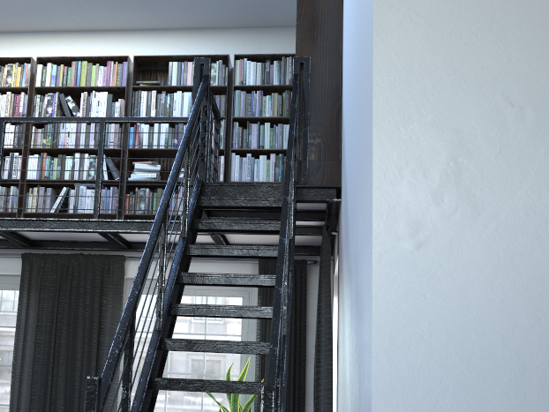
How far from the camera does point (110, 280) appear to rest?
6.63 meters

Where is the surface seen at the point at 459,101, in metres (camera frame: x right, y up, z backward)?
(0.49, 0.28, -2.13)

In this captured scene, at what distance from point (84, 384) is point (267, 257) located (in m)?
3.00

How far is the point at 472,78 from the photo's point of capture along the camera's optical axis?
2.14 meters

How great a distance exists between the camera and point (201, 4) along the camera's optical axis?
6.77 metres

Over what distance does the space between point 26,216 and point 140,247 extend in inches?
41.1

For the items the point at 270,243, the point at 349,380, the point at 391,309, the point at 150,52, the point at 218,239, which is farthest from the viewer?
the point at 150,52

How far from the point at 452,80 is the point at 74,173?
5.07 meters

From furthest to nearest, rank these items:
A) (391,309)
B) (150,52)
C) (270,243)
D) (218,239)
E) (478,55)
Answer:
(150,52)
(270,243)
(218,239)
(478,55)
(391,309)

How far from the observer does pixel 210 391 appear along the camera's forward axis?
10.7 feet

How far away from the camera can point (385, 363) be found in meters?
1.99

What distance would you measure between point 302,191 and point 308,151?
25 centimetres

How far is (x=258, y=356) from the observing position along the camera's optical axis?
644cm

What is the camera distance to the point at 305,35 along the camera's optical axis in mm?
4999

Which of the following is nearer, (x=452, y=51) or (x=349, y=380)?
(x=452, y=51)

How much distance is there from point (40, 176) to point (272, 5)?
8.21ft

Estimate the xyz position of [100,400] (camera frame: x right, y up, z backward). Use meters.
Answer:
(-0.56, -0.62, -2.47)

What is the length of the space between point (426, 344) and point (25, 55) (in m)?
6.20

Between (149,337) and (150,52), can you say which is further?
(150,52)

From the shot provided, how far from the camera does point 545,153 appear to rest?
209 centimetres

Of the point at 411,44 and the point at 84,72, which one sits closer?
the point at 411,44

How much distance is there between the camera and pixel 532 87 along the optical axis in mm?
2128

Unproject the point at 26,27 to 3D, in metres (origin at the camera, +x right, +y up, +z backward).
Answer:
(-2.33, 1.68, -7.23)
